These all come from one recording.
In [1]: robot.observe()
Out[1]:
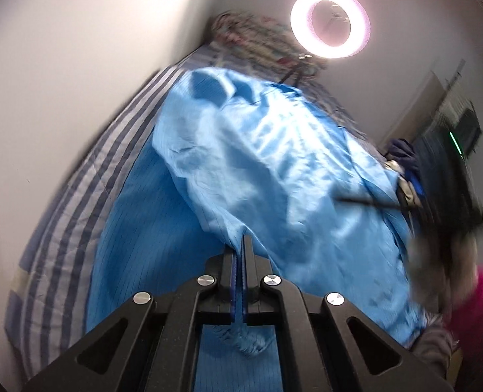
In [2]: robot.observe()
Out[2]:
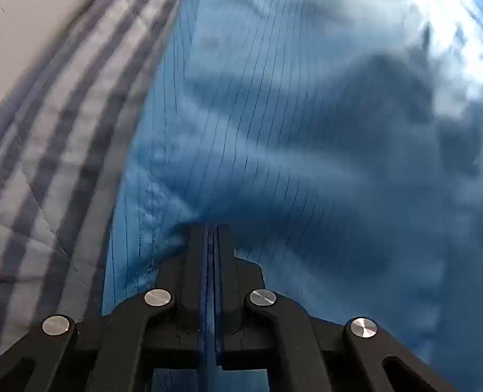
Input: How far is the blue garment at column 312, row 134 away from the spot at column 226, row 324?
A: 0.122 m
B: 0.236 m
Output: A
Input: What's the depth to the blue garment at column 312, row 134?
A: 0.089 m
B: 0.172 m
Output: B
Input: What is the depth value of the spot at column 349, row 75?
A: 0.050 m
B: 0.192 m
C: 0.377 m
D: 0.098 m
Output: B
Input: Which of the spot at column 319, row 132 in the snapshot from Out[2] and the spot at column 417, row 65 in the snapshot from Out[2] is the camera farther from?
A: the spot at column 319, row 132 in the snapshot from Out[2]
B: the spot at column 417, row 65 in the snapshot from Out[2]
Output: B
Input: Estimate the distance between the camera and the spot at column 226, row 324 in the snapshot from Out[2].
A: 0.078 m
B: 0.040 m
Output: A
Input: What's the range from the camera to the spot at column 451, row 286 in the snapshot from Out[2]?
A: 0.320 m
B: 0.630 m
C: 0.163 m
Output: C
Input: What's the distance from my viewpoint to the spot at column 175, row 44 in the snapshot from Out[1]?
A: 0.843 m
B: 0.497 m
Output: B
